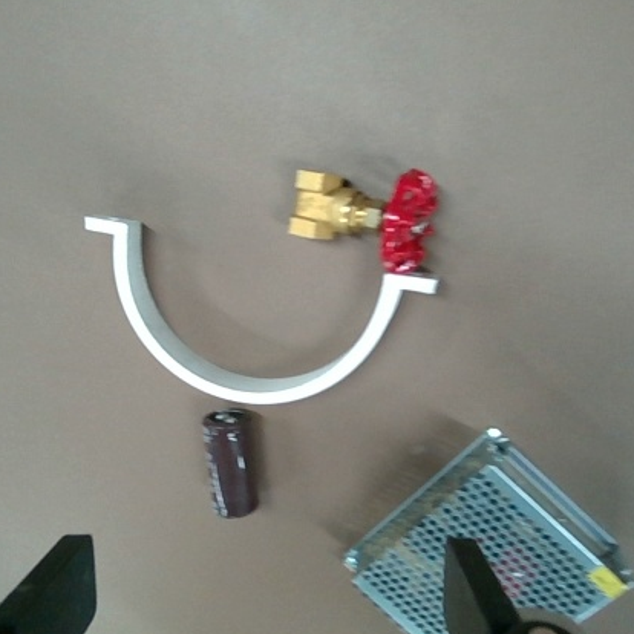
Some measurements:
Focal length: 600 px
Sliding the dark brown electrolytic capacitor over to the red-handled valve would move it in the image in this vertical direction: up.
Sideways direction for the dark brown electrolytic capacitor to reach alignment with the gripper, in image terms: right.
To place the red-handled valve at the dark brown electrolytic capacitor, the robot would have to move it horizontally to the left in the image.
